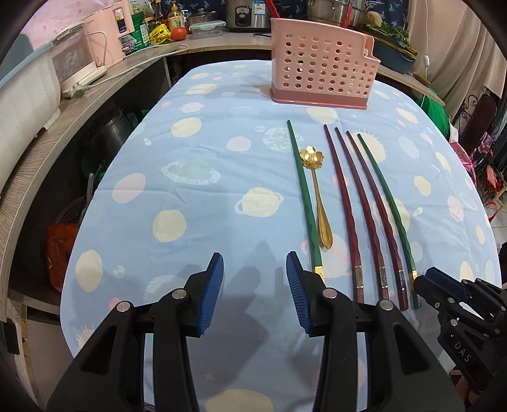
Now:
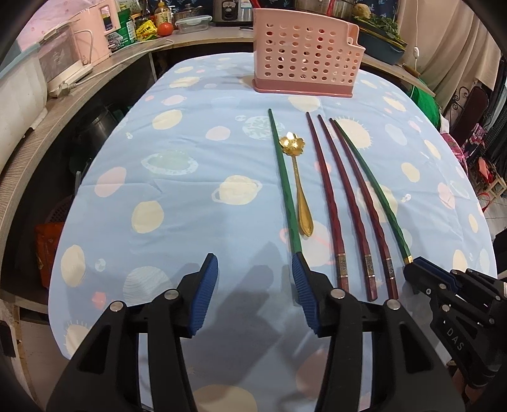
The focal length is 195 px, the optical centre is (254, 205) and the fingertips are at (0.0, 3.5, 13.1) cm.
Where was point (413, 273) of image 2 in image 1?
[423, 286]
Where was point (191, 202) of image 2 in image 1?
[214, 213]
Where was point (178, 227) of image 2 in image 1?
[201, 237]
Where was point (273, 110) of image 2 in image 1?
[292, 121]
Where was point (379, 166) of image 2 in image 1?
[393, 180]
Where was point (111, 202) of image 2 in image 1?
[130, 209]
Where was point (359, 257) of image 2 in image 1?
[374, 269]
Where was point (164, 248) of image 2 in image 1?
[187, 258]
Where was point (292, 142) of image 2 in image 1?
[312, 155]
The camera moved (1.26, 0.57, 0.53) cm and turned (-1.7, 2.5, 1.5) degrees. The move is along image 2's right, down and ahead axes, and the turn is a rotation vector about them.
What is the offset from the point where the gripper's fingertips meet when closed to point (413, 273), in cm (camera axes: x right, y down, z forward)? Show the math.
Match in image 1: (423, 286)
Lens distortion: too large to triangulate
Estimated depth ≈ 12.5 cm
Right of the camera ≈ 14.5 cm
Down from the camera ≈ 6.2 cm
From the fingertips = (right, down, depth) - fingertips = (14.5, 6.2, 12.5) - (0.0, 3.5, 13.1) = (14.5, 2.7, -0.6) cm
Is that point where the fingertips would close? no
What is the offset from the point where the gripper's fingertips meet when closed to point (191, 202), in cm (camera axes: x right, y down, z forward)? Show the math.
Match in image 1: (214, 213)
Lens distortion: too large to triangulate
Estimated depth ≈ 17.2 cm
Right of the camera = (x - centre x) · depth / focal length = (191 - 254) · 17.2 / 195 = -5.6 cm
Down from the camera = (y - centre y) · depth / focal length = (202 - 205) · 17.2 / 195 = -0.3 cm
From the fingertips = (right, down, depth) - fingertips = (-5.6, -0.3, 17.2) - (0.0, 3.5, 13.1) = (-5.6, -3.8, 4.1) cm
Is that point where the fingertips would close? no
